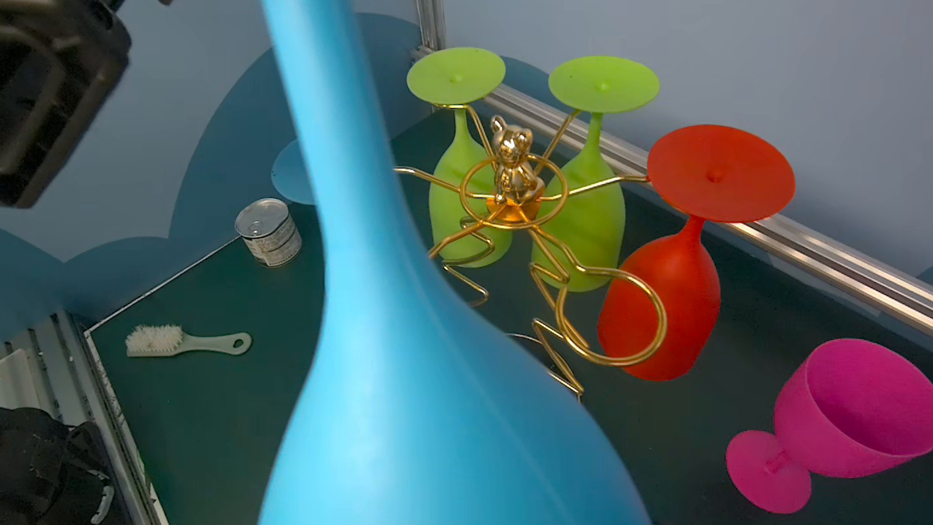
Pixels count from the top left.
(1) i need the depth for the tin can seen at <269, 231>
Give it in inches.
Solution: Approximately 24.9 in
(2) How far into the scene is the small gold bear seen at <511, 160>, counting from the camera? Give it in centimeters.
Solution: Approximately 25.6 cm
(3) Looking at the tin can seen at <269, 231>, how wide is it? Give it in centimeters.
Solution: Approximately 7.3 cm
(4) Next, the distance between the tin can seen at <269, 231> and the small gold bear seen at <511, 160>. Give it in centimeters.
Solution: Approximately 48.2 cm
